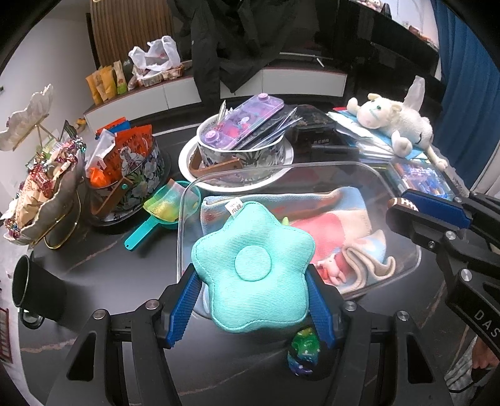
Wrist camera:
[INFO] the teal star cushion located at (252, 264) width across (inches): 2.7
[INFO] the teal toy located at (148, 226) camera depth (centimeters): 24.4
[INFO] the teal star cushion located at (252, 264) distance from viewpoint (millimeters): 109
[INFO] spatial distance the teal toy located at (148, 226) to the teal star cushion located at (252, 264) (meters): 0.197
